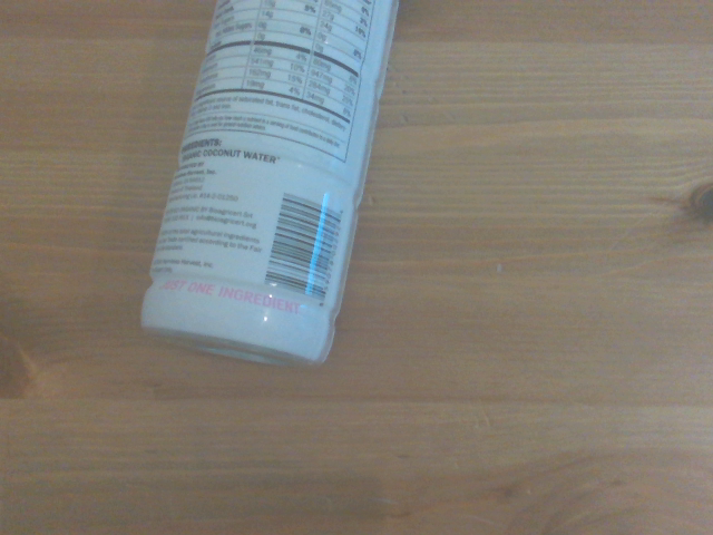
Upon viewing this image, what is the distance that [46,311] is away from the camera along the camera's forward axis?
248 mm

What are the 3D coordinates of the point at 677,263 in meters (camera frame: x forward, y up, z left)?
(0.248, 0.004, -0.118)

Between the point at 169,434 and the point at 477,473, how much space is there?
109 mm

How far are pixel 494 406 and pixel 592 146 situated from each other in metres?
0.105

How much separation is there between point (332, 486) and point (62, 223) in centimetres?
13.9

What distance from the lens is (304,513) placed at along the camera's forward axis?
9.21 inches

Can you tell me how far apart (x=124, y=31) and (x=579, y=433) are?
229mm

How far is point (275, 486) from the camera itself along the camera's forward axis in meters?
0.236

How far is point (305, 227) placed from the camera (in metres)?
0.218

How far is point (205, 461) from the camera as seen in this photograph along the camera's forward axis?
23.7cm

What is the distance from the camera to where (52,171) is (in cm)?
25.8

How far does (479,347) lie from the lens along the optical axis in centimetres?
24.3

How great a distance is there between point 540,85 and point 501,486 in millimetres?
150

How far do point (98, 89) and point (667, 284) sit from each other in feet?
0.743

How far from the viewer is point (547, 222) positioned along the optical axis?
25.1 centimetres

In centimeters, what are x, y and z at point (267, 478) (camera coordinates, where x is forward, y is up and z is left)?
(23.6, -7.1, 3.0)

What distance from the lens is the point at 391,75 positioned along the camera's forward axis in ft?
0.862

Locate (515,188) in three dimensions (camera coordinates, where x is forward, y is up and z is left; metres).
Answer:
(0.254, 0.033, -0.061)
